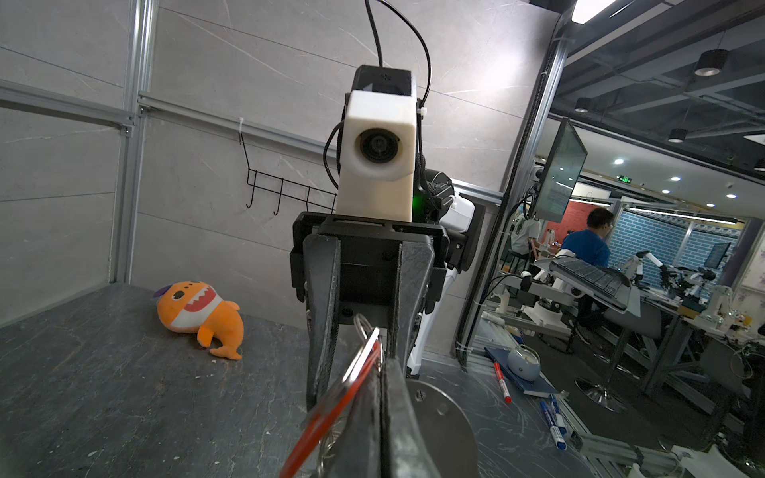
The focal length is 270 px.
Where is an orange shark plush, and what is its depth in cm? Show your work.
Pixel: (192, 309)
Edges: (159, 290), (242, 337)
Span in pixels = sqrt((242 - 159)**2 + (337 - 290)**2) = 95 px
Real span ~ 21.5 cm
Distance = focal length * real span / span in pixels = 270 * 21.5 / 95 = 61.1 cm
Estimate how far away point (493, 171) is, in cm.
74.8
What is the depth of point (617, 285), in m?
0.659
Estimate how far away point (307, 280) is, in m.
0.136
